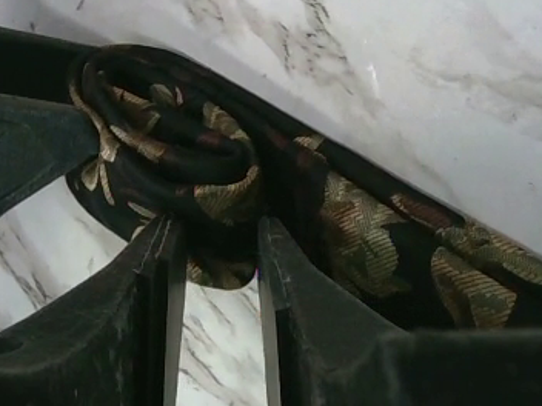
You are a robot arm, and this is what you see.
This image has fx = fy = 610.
camera-to-point 419,271 distance	130 mm
point 250,180 depth value	144 mm
nearer item, point 325,188 vs point 222,329	point 325,188
camera depth of point 199,362	215 mm
point 502,196 depth (from camera)	128 mm
